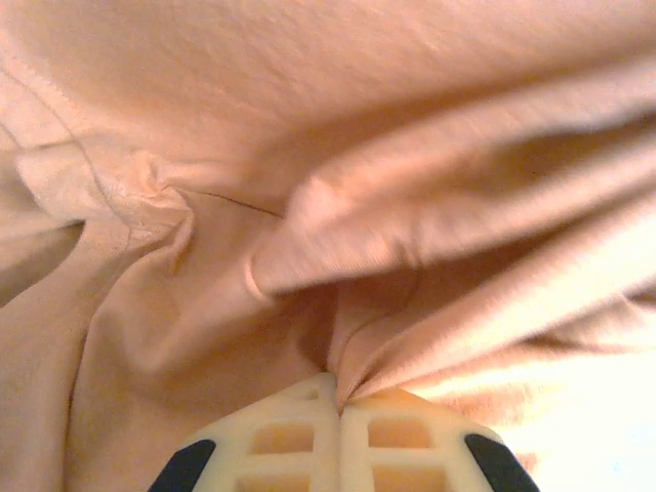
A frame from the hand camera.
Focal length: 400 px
(1) which is deeper pixel (423, 440) or pixel (115, 363)
Solution: pixel (115, 363)
(2) Find the distance between pixel (293, 43) and the camera. Give it in centimetres.
Solution: about 10.6 cm
(3) What's the distance to pixel (154, 413) from the camera position, in centimetres?
Solution: about 11.2 cm
(4) What's the distance from my viewpoint to pixel (311, 386), in centimetres?
Solution: about 8.2 cm
(5) farther from camera: pixel (101, 338) or pixel (399, 426)?
Solution: pixel (101, 338)
(6) Estimate the distance that separates pixel (154, 413) and pixel (423, 440). Give it in centimetres.
Solution: about 8.0 cm
(7) How far would I have to move to get from pixel (101, 338) to pixel (399, 426) in a straight line, in centimetres?
Solution: about 9.0 cm
